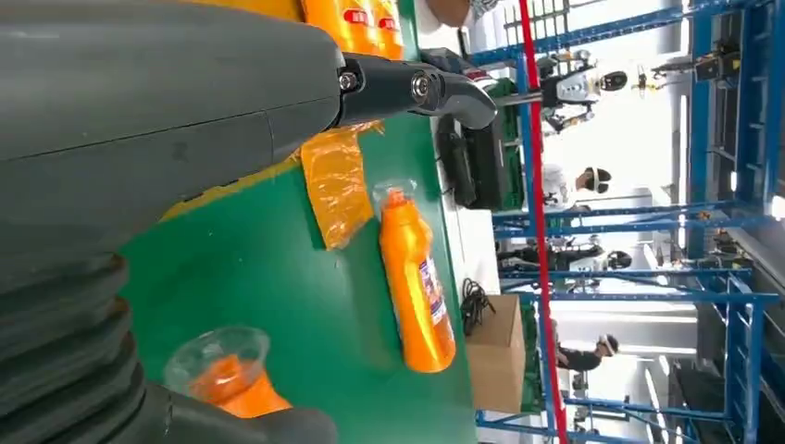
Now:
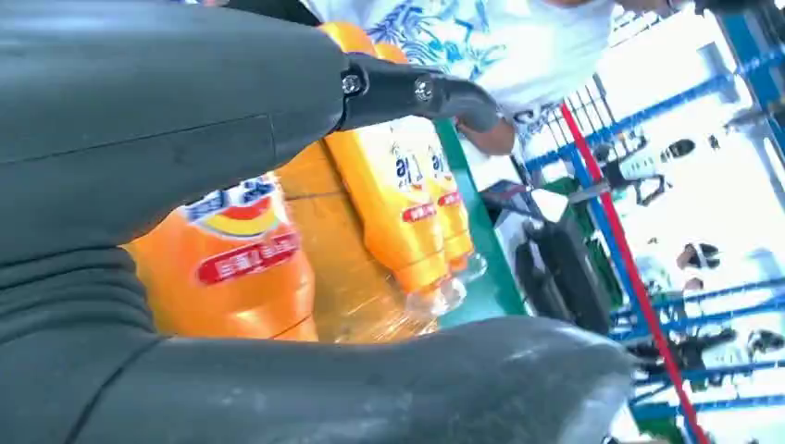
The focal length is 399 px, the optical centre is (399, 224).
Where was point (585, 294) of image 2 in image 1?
[489, 168]
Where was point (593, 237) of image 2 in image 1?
[514, 142]
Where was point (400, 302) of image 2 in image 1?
hidden
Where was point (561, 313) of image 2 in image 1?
[464, 177]
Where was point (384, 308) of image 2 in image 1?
hidden
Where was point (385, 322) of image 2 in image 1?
hidden
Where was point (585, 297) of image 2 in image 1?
[488, 170]
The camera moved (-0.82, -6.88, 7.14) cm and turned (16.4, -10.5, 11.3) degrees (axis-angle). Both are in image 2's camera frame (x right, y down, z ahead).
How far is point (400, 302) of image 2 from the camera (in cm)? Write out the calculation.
Same point in image 1: hidden, so can't triangulate
Depth by eye ≈ 38.9 cm
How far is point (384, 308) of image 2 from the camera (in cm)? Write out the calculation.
Same point in image 1: hidden, so can't triangulate
Depth by eye ≈ 36.8 cm
